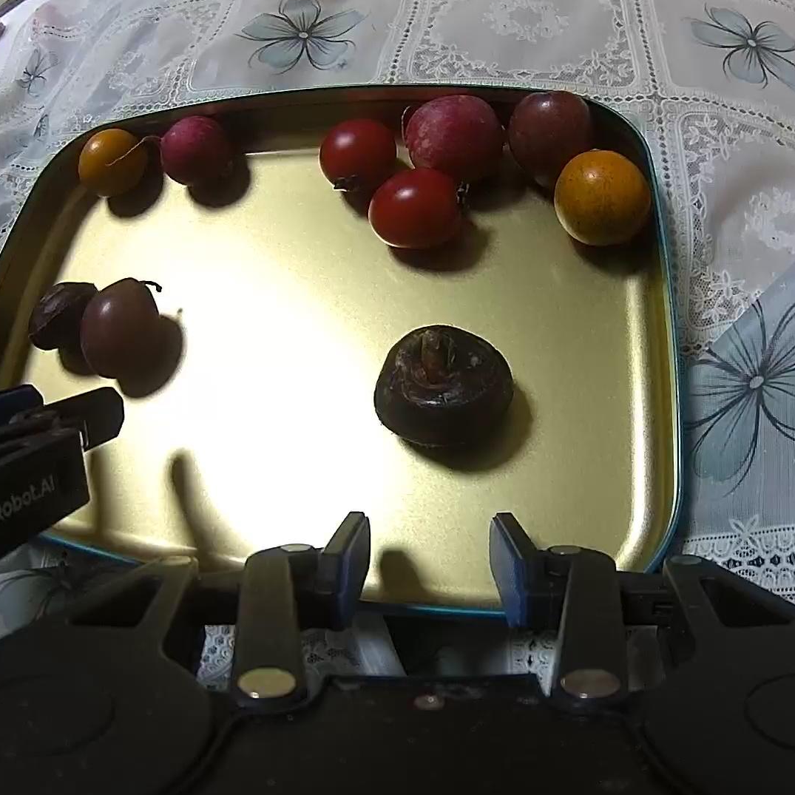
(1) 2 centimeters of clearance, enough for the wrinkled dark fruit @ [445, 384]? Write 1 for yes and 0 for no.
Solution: 0
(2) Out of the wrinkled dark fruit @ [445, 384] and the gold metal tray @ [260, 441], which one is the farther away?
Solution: The gold metal tray
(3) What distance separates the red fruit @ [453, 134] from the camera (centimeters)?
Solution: 20.6 centimeters
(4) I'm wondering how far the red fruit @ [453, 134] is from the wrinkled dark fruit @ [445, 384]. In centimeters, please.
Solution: 10.8 centimeters
